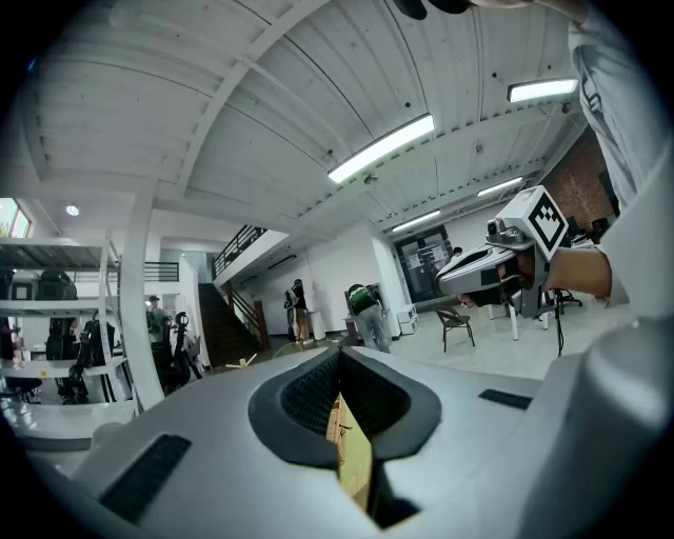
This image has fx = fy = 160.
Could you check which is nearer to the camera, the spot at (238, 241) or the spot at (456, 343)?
The spot at (456, 343).
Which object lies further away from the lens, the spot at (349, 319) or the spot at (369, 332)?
The farther one is the spot at (349, 319).
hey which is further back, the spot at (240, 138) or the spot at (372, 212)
The more distant is the spot at (372, 212).
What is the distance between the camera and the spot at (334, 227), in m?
I'd estimate 3.86 metres.
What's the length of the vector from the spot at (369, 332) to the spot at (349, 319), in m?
About 1.11 metres.
